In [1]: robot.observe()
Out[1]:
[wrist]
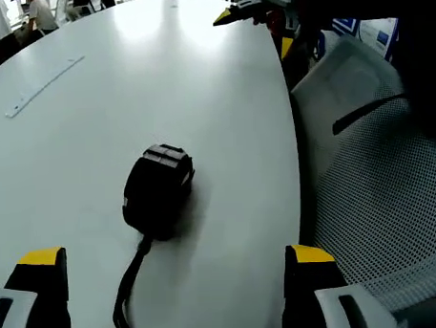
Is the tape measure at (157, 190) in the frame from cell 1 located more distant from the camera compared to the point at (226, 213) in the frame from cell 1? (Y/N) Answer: N
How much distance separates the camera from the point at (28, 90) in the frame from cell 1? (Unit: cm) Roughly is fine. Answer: Roughly 33 centimetres
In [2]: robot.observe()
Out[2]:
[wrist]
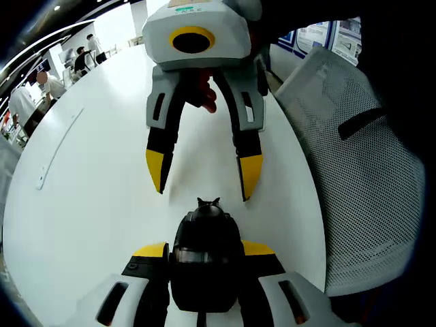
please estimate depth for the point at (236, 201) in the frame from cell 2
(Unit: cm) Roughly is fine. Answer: Roughly 17 centimetres
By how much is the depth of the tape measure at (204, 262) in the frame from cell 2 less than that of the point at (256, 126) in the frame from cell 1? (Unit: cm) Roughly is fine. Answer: 27 centimetres
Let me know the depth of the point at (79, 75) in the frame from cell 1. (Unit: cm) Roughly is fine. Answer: Roughly 38 centimetres
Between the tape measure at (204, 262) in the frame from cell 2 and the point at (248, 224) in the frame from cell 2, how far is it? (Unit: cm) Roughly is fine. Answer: Roughly 10 centimetres
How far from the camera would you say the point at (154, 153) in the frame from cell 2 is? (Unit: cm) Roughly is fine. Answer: Roughly 14 centimetres
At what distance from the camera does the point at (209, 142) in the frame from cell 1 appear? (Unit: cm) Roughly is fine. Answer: Roughly 30 centimetres
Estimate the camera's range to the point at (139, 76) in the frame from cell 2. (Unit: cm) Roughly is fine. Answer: Roughly 38 centimetres
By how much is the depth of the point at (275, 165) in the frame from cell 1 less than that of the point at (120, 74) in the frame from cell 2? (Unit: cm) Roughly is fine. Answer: 15 centimetres
